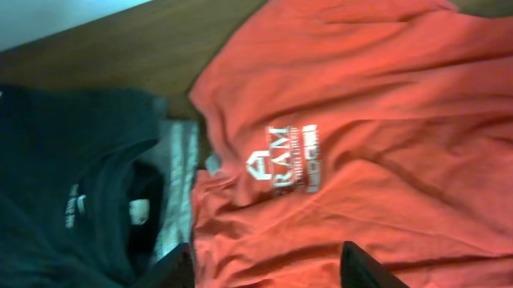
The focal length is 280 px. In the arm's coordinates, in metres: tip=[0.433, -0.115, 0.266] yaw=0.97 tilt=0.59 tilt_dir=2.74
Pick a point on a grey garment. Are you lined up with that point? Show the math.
Grey garment: pixel (174, 155)
Where the gripper would land: (295, 208)
Offset right in the picture ≈ -0.148 m
Offset up in the picture ≈ 0.065 m
Picture right, in the arm's axes = (cos(yaw), sin(yaw)) = (cos(0.97), sin(0.97)) = (0.565, 0.825)
Picture up, in the arm's axes = (-sin(yaw), cos(yaw)) = (-0.825, 0.565)
Move = offset right × picture right + offset up × picture up = -0.148 × (0.565, 0.825) + 0.065 × (-0.825, 0.565) = (-0.137, -0.085) m
New position = tip + move = (0.433, -0.115) + (-0.137, -0.085) = (0.296, -0.200) m
Distance to move = √((-0.137)² + (-0.085)²) = 0.161 m
Lined up (within 0.02 m)? 0.161 ≥ 0.02, so no
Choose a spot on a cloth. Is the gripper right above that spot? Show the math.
Cloth: pixel (369, 99)
Where the gripper would land: (295, 208)
Offset right in the picture ≈ 0.096 m
Offset up in the picture ≈ 0.141 m
Picture right, in the arm's axes = (cos(yaw), sin(yaw)) = (cos(0.97), sin(0.97)) = (0.565, 0.825)
Picture up, in the arm's axes = (-sin(yaw), cos(yaw)) = (-0.825, 0.565)
Move = offset right × picture right + offset up × picture up = 0.096 × (0.565, 0.825) + 0.141 × (-0.825, 0.565) = (-0.062, 0.159) m
New position = tip + move = (0.433, -0.115) + (-0.062, 0.159) = (0.371, 0.044) m
Distance to move = √((-0.062)² + 0.159²) = 0.171 m
Lined up (within 0.02 m)? 0.171 ≥ 0.02, so no
